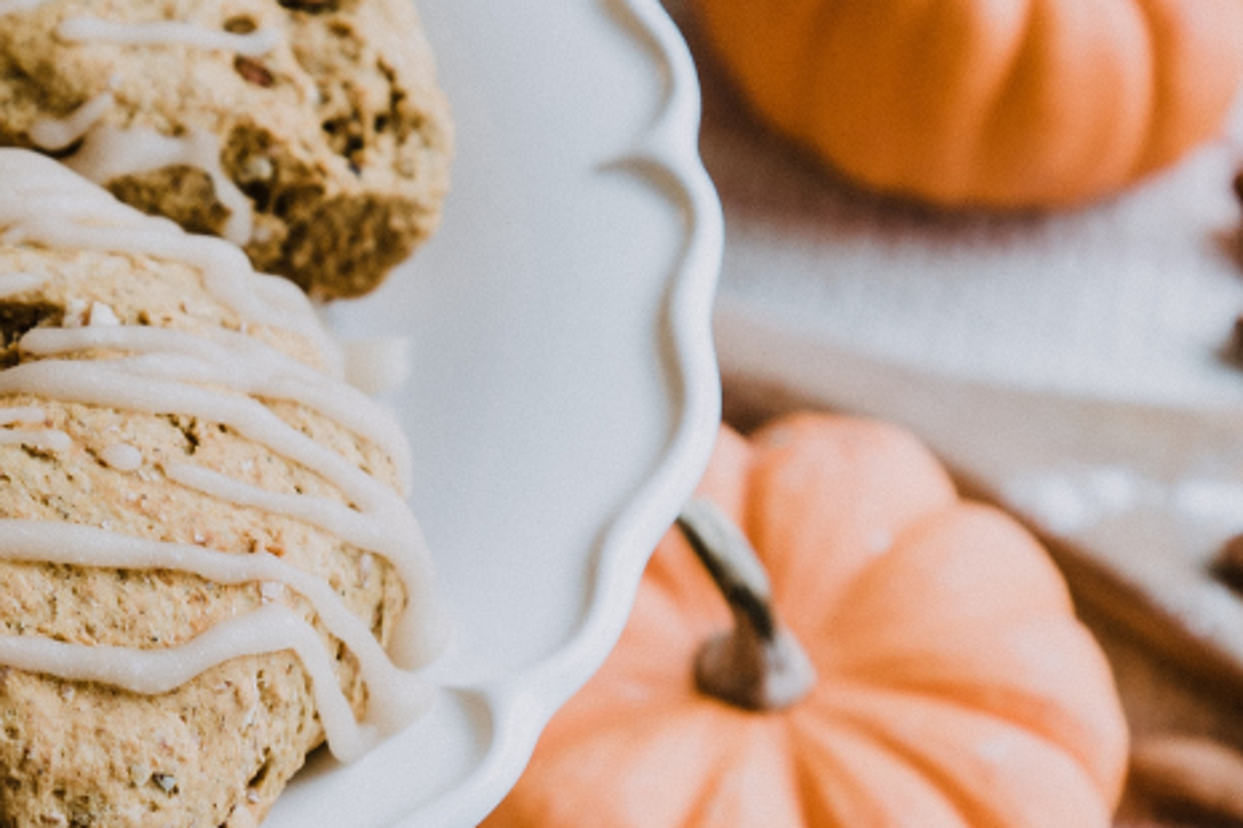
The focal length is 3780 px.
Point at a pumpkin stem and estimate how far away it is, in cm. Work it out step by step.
Location: (757, 629)
Edge pixels: (704, 498), (771, 709)
Size in pixels = √((771 - 704)² + (709 - 498)²) = 221 px
Real size ≈ 2.5 cm
Depth = focal length × real size / size in pixels = 3780 × 2.5 / 221 = 42.8 cm
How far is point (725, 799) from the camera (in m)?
0.43
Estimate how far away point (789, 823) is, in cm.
42.8
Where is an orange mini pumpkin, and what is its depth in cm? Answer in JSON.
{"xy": [797, 783], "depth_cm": 43.3}
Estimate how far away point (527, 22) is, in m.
0.41
